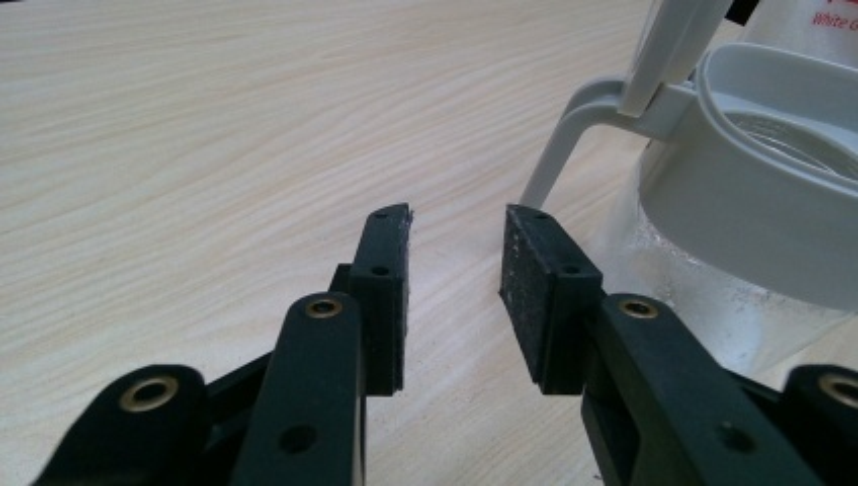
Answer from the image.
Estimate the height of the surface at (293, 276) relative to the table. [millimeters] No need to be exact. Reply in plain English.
It's 0mm up.
